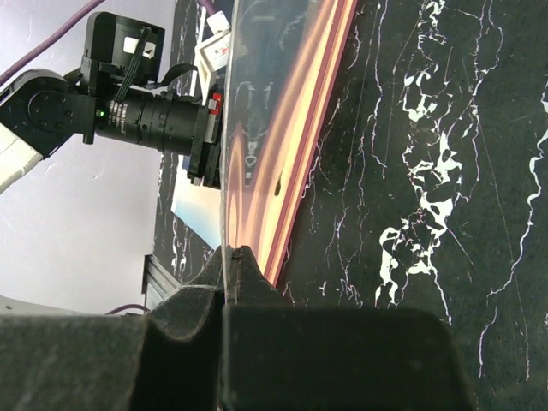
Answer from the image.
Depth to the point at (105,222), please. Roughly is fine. roughly 75 centimetres
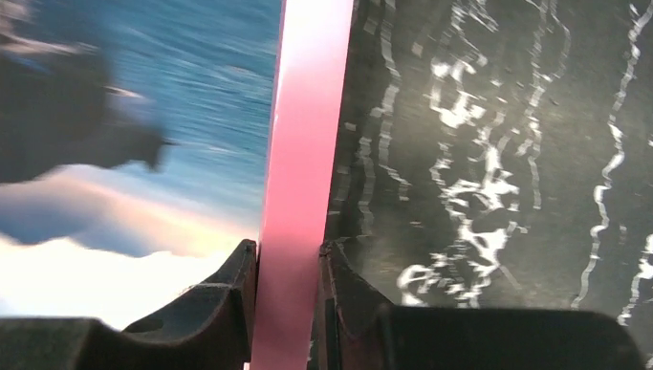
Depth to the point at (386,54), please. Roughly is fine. roughly 27 centimetres
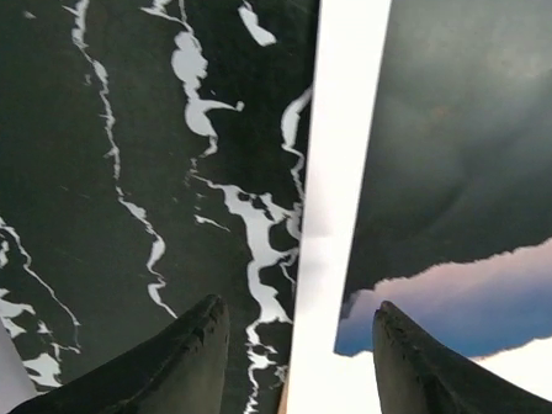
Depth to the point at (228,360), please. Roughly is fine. roughly 21 centimetres
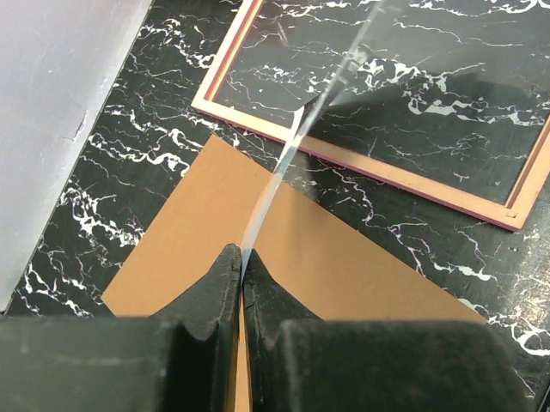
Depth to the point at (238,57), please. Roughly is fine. roughly 56 centimetres
